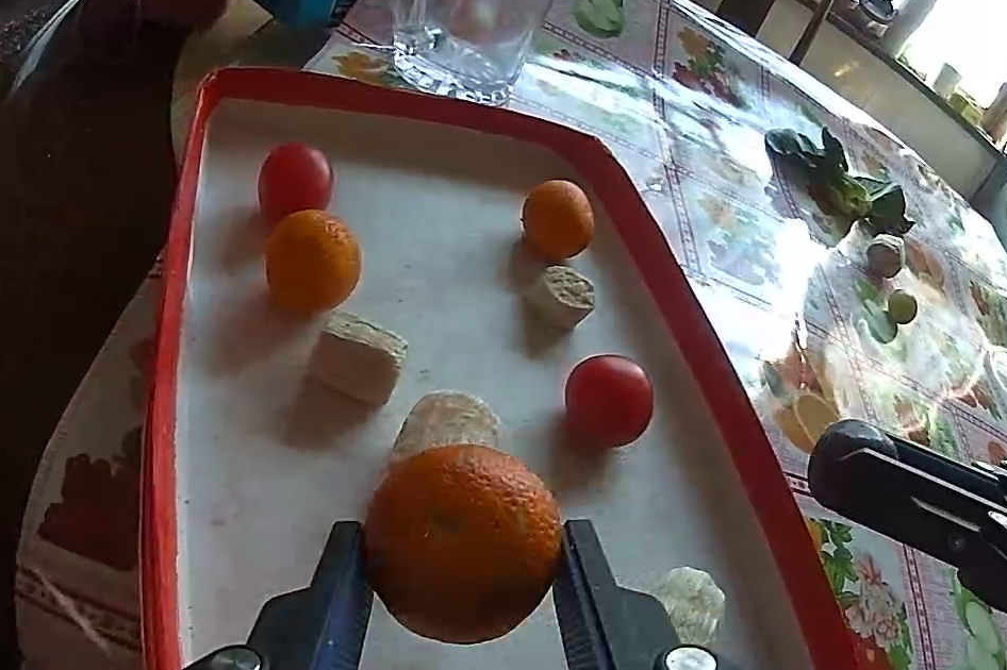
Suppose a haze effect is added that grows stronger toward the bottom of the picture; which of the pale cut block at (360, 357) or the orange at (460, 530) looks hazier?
the orange

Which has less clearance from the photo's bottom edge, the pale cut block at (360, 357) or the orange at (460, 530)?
the orange

